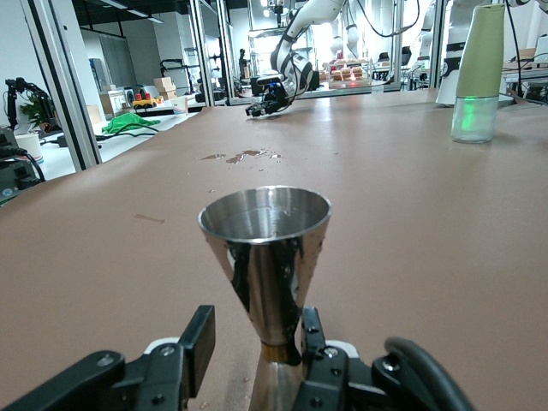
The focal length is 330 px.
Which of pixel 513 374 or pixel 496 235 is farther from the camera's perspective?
pixel 496 235

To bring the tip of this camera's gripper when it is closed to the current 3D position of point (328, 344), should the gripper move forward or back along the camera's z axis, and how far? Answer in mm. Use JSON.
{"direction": "back", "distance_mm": 34}

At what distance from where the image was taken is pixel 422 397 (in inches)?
3.61

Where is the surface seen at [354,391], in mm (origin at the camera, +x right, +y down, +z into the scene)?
(25, 58, 104)

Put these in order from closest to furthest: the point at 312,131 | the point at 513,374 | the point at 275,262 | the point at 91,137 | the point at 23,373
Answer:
the point at 275,262 → the point at 513,374 → the point at 23,373 → the point at 91,137 → the point at 312,131

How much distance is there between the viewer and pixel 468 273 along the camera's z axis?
26.6 centimetres

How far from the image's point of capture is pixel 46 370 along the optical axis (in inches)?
8.37

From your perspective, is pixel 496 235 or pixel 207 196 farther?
pixel 207 196

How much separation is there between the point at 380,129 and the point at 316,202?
78.2cm

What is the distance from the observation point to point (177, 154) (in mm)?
771

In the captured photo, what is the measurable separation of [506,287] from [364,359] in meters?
0.132

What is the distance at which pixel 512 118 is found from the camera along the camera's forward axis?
31.86 inches

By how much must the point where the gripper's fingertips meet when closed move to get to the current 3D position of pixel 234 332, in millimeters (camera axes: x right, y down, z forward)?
(-19, 23, 65)

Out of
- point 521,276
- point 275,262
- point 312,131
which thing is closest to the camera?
point 275,262

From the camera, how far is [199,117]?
1439mm

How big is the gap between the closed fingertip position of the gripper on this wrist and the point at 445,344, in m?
0.123

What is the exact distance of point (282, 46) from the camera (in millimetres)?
1307

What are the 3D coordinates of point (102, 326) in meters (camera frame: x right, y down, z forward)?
(-0.130, 0.088, 0.246)

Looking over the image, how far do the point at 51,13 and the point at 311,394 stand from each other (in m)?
0.728

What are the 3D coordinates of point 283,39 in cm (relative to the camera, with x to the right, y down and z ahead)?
(2.9, -68.4, 133.2)

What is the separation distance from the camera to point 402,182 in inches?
18.56

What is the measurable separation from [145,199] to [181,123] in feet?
2.908

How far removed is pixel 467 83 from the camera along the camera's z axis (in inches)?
24.06

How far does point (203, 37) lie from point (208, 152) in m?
1.199

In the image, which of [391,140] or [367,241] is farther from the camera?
[391,140]

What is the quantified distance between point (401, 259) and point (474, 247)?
7.2 cm

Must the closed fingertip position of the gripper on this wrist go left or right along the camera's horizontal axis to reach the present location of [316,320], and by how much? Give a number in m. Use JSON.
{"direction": "right", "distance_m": 0.028}
